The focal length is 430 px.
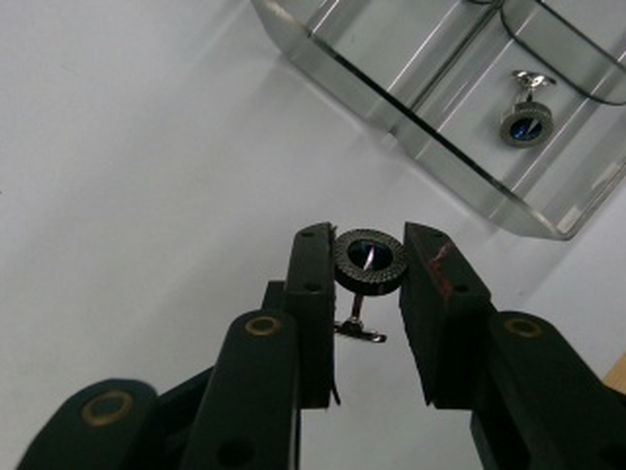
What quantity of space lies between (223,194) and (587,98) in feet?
0.480

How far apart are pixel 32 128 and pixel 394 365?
176 millimetres

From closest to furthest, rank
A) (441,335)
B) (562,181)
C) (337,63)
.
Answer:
(441,335), (337,63), (562,181)

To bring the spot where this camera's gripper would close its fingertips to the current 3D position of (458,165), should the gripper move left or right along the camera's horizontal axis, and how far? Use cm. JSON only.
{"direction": "right", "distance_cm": 3.0}

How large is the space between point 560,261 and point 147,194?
16.6 cm

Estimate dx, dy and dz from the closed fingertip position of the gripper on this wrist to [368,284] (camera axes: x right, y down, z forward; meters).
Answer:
(-0.002, 0.003, -0.026)

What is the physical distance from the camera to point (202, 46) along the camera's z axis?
17.0 cm

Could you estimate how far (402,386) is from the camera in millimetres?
169

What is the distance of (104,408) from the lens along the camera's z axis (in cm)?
5.5

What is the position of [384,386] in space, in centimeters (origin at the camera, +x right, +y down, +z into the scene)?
(2.9, 6.1, 16.9)

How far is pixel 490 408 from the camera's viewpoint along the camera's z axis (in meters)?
0.068

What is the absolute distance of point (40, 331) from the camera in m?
0.179

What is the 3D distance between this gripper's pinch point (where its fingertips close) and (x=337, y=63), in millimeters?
59

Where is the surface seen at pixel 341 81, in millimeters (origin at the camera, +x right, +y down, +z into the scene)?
(10, -51, 141)

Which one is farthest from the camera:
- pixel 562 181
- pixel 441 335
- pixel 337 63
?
pixel 562 181

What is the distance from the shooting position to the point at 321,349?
0.241 feet

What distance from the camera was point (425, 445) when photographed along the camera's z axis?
0.169 m

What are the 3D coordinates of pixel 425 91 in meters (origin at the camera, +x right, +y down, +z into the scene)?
(0.044, -0.056, 0.164)

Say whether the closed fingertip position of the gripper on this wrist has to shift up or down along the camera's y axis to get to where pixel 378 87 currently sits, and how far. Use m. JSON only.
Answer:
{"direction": "up", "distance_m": 0.050}

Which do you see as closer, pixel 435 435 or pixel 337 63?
pixel 337 63

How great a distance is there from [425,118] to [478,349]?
0.373 feet

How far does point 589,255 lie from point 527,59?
0.263 ft

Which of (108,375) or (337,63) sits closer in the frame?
(337,63)

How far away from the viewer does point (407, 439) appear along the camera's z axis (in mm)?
169

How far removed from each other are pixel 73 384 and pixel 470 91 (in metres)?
0.200

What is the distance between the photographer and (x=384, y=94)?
4.80 inches
